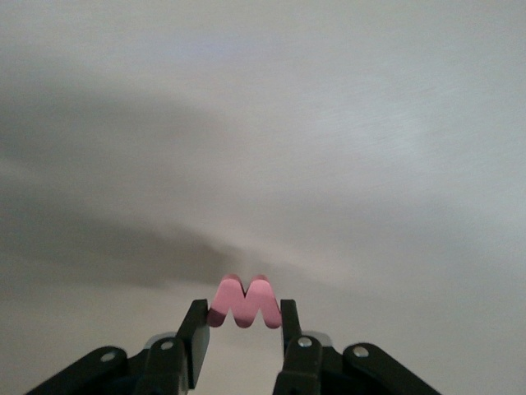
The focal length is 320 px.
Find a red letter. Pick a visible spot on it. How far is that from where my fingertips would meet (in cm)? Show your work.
Where the fingertips would meet: at (243, 314), depth ≈ 16.4 cm
Red letter: at (244, 301), depth ≈ 14.8 cm
Ahead = object depth − fingertip depth = 14.8 − 16.4 = -1.6 cm
Right of the fingertips ≈ 0.1 cm
Down from the fingertips ≈ -1.2 cm
Straight-line distance = √(ahead² + right² + down²) = √((-1.6)² + 0.1² + (-1.2)²) = 2.0 cm
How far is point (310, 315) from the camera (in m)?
0.217
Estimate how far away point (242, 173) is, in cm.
18.8
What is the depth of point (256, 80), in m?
0.176
